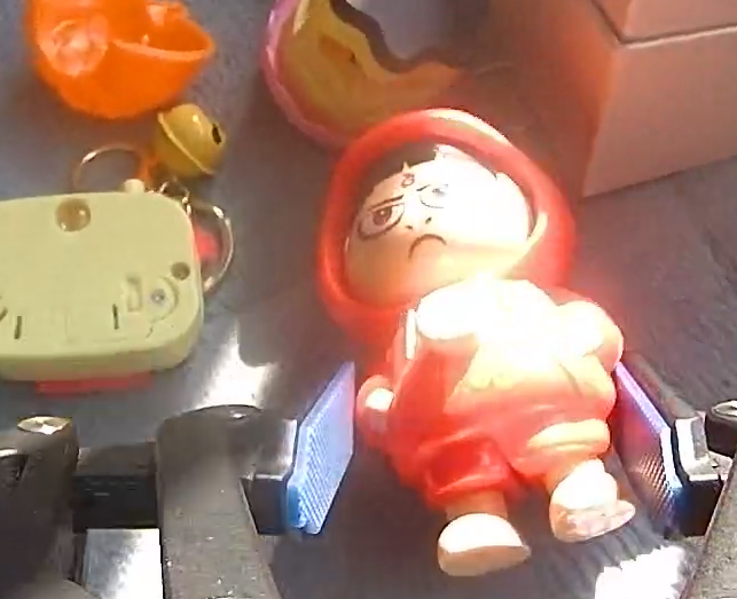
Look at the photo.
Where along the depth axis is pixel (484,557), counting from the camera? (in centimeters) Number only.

12.1

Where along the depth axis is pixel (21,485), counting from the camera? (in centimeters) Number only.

8.6

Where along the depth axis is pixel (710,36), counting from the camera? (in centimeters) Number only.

15.7

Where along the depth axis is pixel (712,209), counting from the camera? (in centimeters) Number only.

19.8

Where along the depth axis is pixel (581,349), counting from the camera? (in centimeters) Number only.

12.5

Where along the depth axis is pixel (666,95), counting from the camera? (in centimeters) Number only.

17.2

